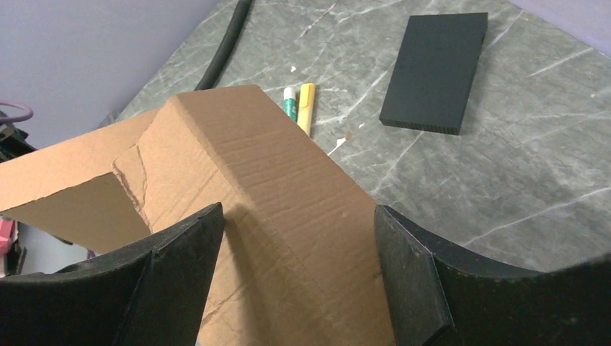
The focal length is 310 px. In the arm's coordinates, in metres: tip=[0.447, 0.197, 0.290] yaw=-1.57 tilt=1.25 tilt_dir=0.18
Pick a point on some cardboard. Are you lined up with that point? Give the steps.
Cardboard: at (221, 149)
Where the gripper would land if lowered straight down: (299, 210)
Error right in the picture ~ -0.039 m
Error up in the picture ~ 0.033 m
Picture right, in the arm's axes = (cos(yaw), sin(yaw)) = (cos(-1.57), sin(-1.57)) = (0.001, -1.000)
Picture up, in the arm's axes = (-sin(yaw), cos(yaw)) = (1.000, 0.001)
Move = error right * picture right + error up * picture up = -0.039 * (0.001, -1.000) + 0.033 * (1.000, 0.001) = (0.033, 0.039) m
New position = tip + move = (0.447, 0.197) + (0.033, 0.039) = (0.480, 0.236) m
Distance to move = sqrt(0.033**2 + 0.039**2) = 0.051 m
Lined up (within 0.02 m)? 0.051 >= 0.02, so no
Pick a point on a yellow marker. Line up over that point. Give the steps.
Yellow marker: at (306, 96)
Where the gripper would land if lowered straight down: (299, 210)
Error right in the picture ~ -0.137 m (as if seen from straight overhead; perspective puts the point's pixel right of the landing spot)
Error up in the picture ~ 0.246 m
Picture right, in the arm's axes = (cos(yaw), sin(yaw)) = (cos(-1.57), sin(-1.57)) = (0.001, -1.000)
Picture up, in the arm's axes = (-sin(yaw), cos(yaw)) = (1.000, 0.001)
Move = error right * picture right + error up * picture up = -0.137 * (0.001, -1.000) + 0.246 * (1.000, 0.001) = (0.246, 0.137) m
New position = tip + move = (0.447, 0.197) + (0.246, 0.137) = (0.693, 0.334) m
Distance to move = sqrt(0.246**2 + 0.137**2) = 0.282 m
Lined up before the move (within 0.02 m)? 0.282 >= 0.02, so no
